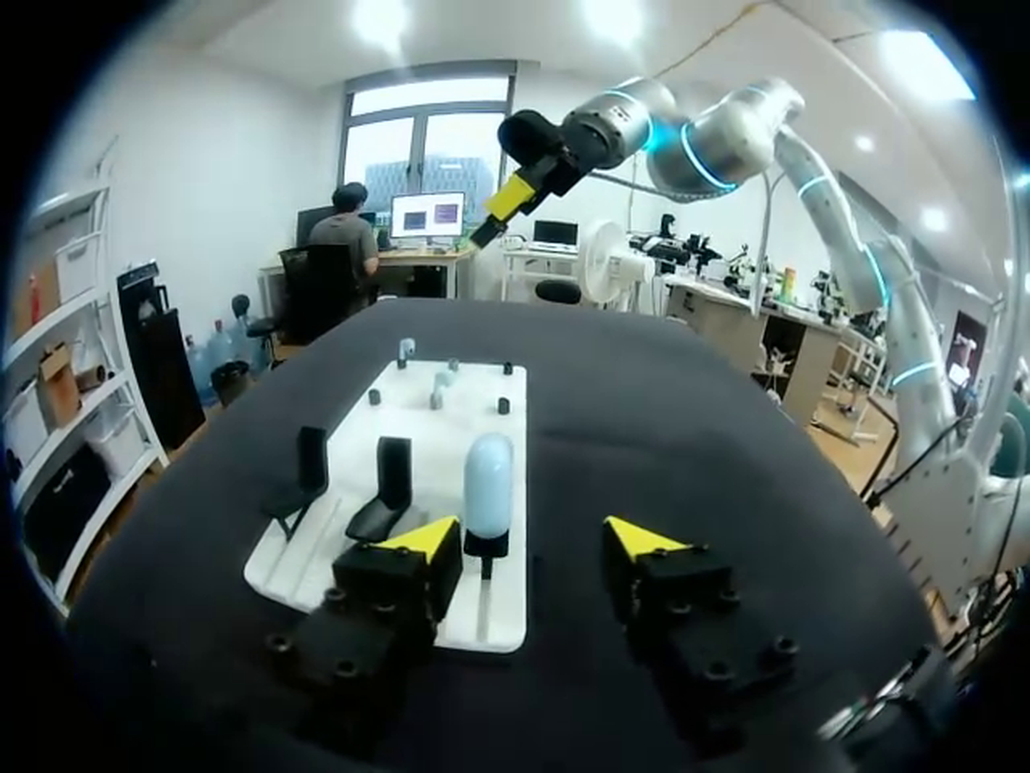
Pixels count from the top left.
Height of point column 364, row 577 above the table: 8.8 cm
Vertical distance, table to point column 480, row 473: 5.8 cm
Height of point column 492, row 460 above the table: 6.3 cm
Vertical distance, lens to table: 16.0 cm
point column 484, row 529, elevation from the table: 3.5 cm
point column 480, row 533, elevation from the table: 3.3 cm
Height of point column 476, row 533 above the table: 3.2 cm
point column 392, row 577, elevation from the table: 8.9 cm
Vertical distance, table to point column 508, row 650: 0.0 cm
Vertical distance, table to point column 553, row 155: 23.7 cm
